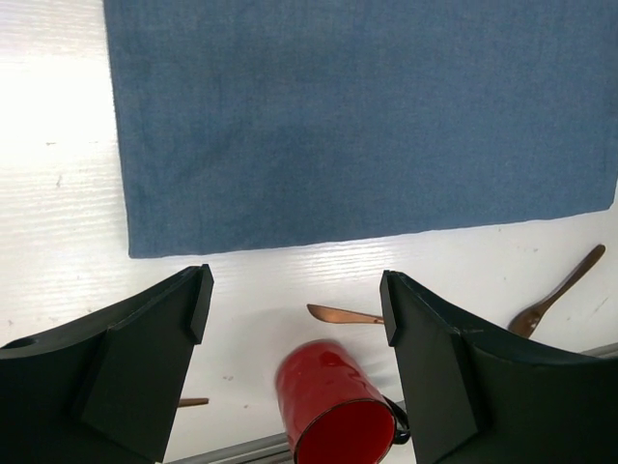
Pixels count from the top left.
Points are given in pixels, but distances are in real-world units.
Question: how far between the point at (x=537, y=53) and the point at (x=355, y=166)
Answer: Approximately 7.7 in.

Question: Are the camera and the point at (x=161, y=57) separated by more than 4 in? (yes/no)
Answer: Yes.

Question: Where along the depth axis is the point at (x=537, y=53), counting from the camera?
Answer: Approximately 13.0 in.

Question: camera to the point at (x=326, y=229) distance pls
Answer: Approximately 12.6 in.

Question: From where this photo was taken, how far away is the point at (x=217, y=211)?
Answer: Approximately 11.3 in.

